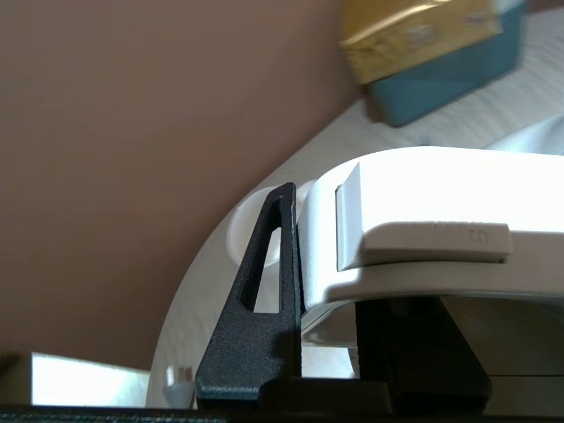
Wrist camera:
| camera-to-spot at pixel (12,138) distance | 0.410 metres |
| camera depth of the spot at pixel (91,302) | 0.618 metres |
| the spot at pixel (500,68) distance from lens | 0.456 metres |
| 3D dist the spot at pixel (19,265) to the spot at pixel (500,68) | 0.661 metres |
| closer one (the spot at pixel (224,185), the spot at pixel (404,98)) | the spot at pixel (404,98) |
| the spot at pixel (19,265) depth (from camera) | 0.513 metres |
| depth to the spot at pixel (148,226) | 0.572 metres |
